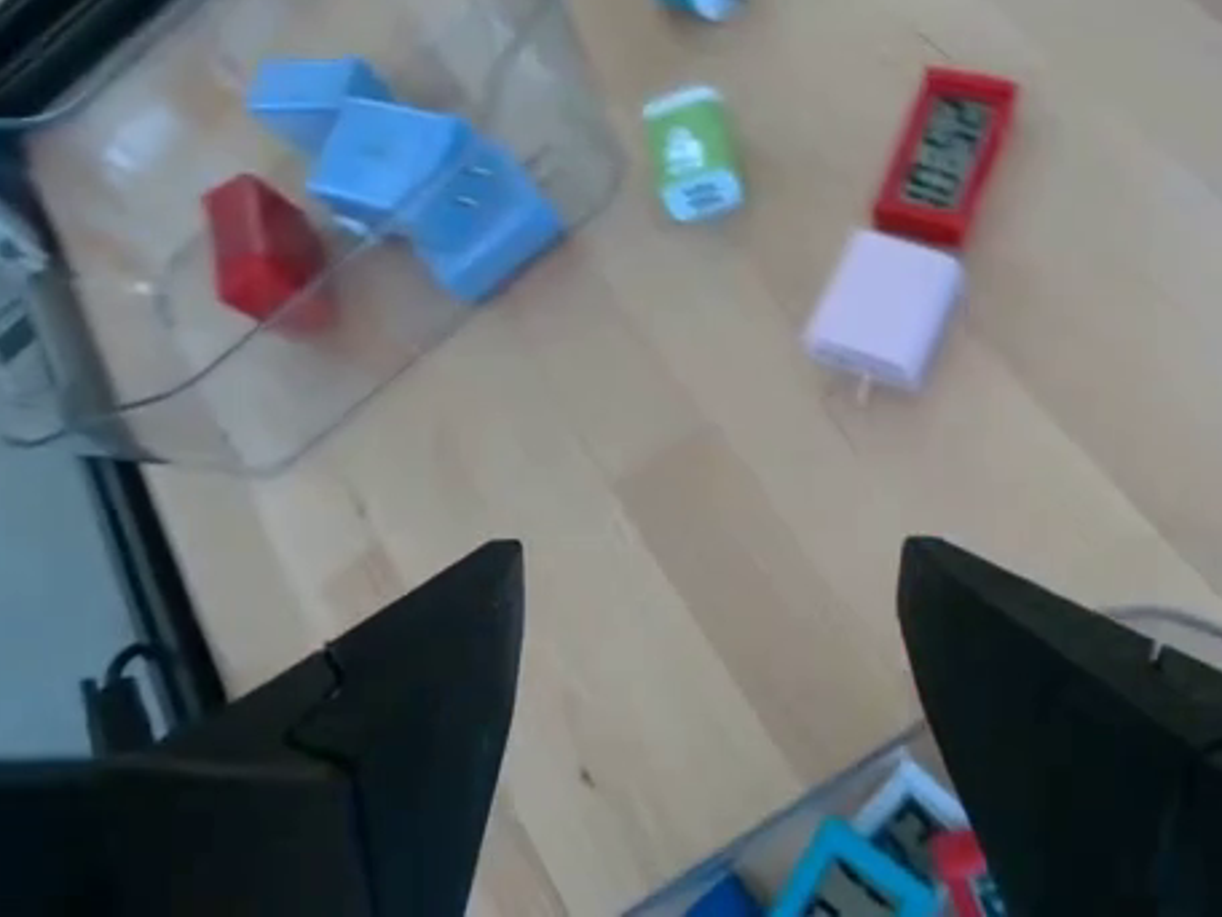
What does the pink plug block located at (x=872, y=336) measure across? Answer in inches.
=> 1.7
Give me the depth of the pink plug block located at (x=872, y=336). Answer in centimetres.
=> 29.7
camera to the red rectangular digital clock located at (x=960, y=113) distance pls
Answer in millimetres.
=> 323
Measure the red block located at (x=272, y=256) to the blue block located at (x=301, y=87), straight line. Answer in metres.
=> 0.078
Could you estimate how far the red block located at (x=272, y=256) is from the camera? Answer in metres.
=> 0.374
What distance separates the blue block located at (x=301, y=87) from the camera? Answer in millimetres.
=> 384
